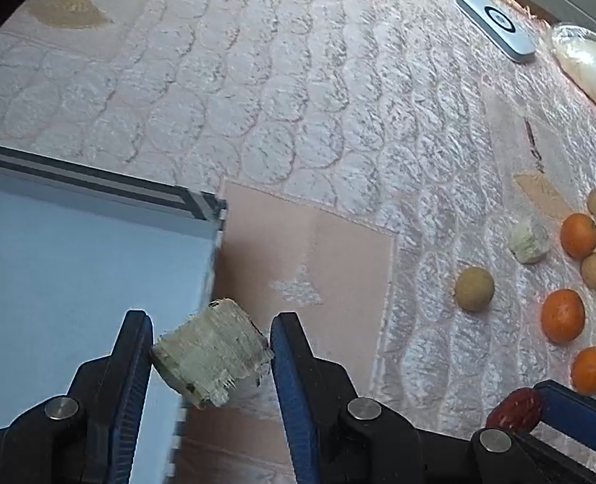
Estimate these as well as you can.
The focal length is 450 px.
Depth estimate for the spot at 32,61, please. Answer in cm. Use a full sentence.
The estimated depth of the spot at 32,61 from the camera is 22.6 centimeters.
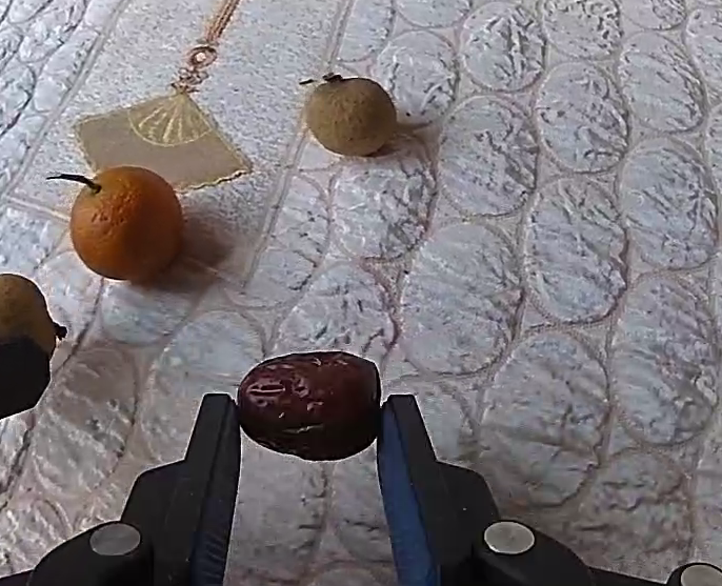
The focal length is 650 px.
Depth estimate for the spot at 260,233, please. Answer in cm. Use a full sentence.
The estimated depth of the spot at 260,233 from the camera is 18.5 centimeters.
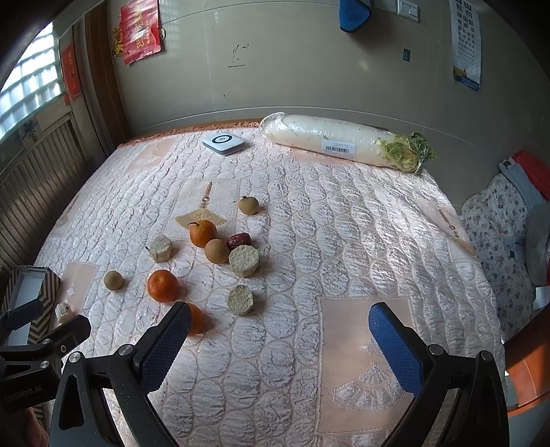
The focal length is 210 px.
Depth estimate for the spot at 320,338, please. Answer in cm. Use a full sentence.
The estimated depth of the spot at 320,338 from the camera is 17.7 centimeters.
